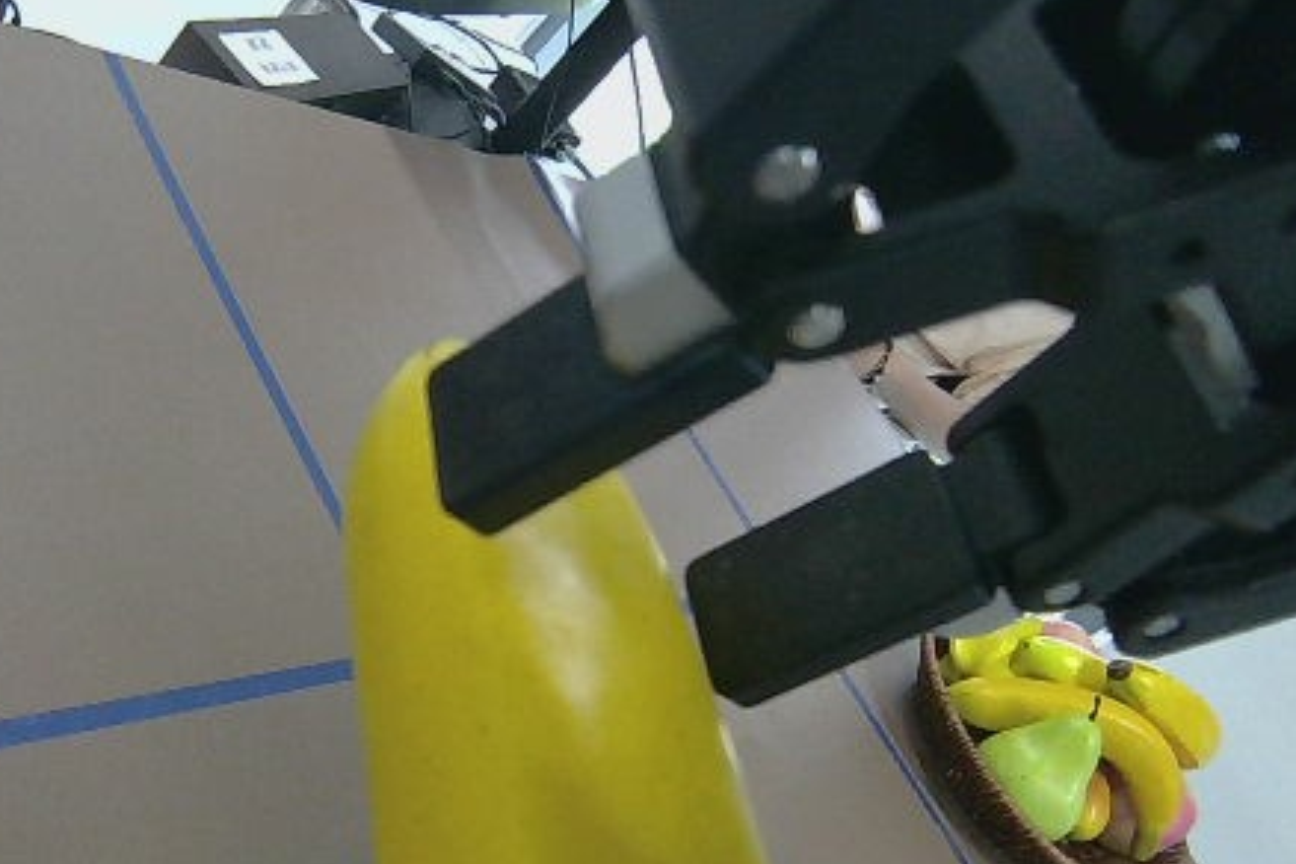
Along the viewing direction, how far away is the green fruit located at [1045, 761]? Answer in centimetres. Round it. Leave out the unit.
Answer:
94
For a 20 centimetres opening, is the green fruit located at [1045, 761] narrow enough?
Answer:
Yep
